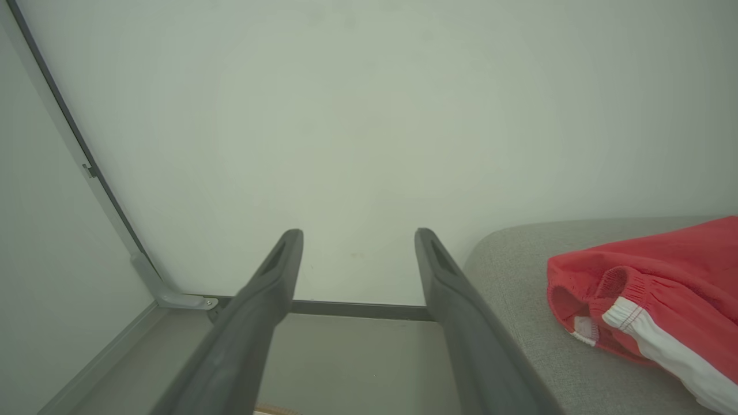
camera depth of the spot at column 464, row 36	431 millimeters
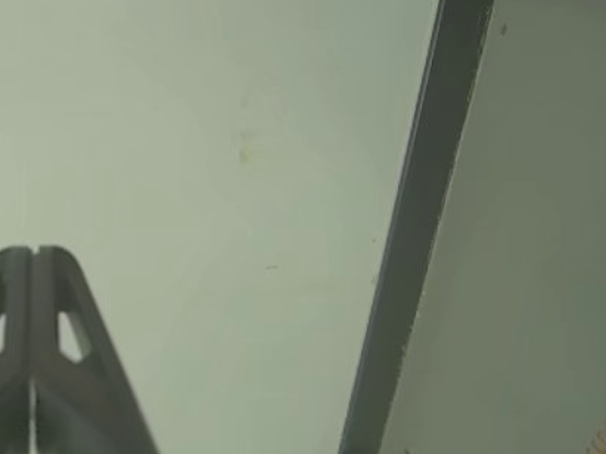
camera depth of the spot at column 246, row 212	702 millimeters
